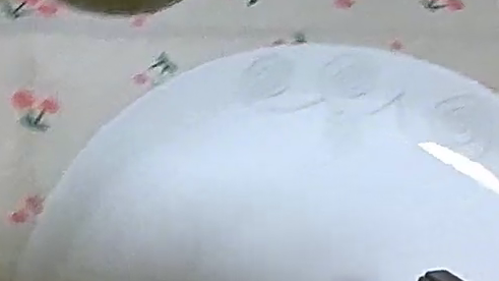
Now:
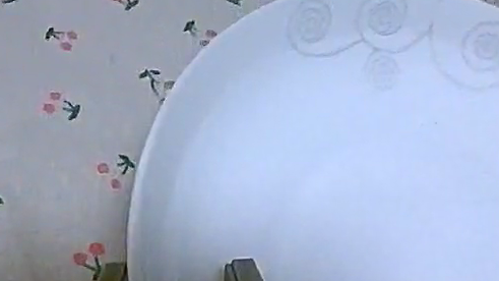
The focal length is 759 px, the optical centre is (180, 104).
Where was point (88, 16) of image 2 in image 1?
out of view
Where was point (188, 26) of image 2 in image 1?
out of view
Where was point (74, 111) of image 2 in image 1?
out of view
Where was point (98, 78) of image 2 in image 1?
out of view
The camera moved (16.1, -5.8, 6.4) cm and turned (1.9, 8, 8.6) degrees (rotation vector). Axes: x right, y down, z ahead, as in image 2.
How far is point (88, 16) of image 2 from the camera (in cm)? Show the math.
In image 1: out of view, so can't triangulate
Depth ≈ 28.9 cm
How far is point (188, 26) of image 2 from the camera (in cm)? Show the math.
In image 1: out of view, so can't triangulate
Depth ≈ 29.6 cm
